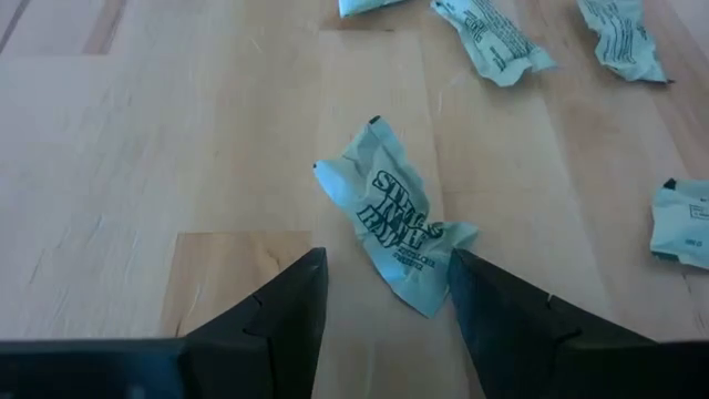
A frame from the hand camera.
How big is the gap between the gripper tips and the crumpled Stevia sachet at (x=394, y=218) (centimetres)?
The crumpled Stevia sachet at (x=394, y=218) is 1.5 cm away.
